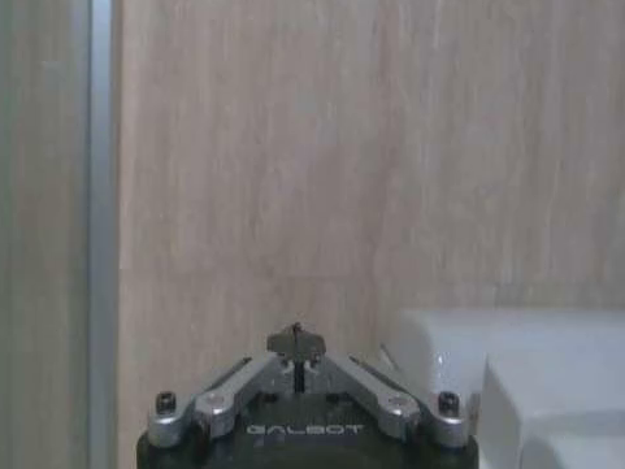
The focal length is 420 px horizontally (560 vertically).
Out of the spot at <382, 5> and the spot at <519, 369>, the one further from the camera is the spot at <382, 5>.
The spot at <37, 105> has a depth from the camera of 0.477 meters.
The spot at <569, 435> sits 0.364 meters from the camera.
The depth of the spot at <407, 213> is 0.639 meters.
